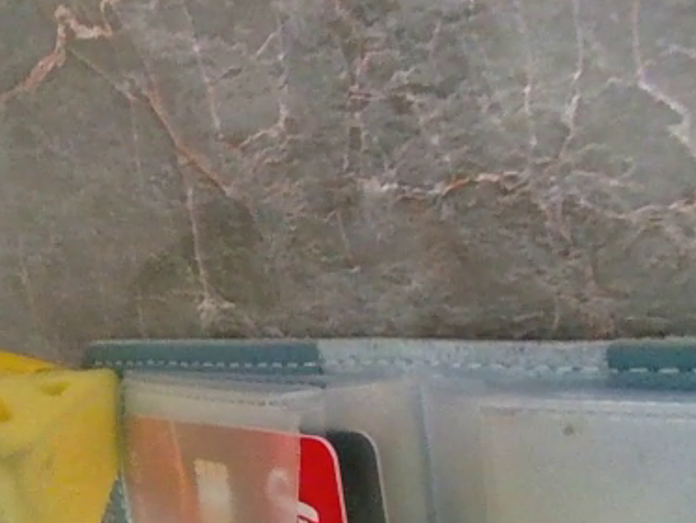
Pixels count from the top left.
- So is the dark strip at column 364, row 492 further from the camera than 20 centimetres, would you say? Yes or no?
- No.
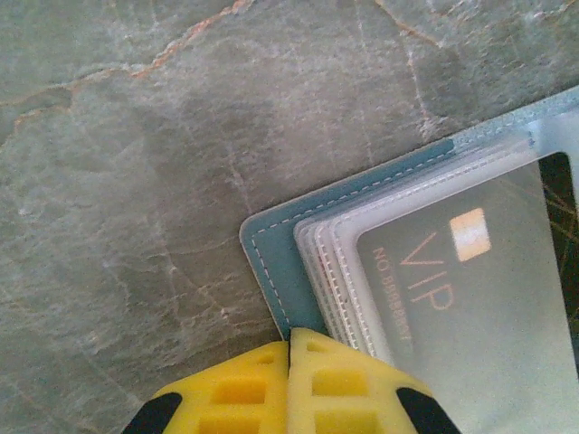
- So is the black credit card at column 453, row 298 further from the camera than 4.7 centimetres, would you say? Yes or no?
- Yes.
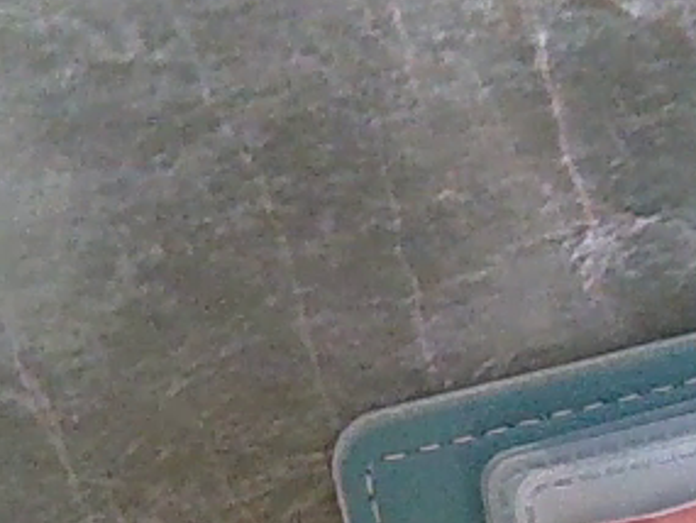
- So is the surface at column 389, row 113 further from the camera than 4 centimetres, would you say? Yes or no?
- Yes.
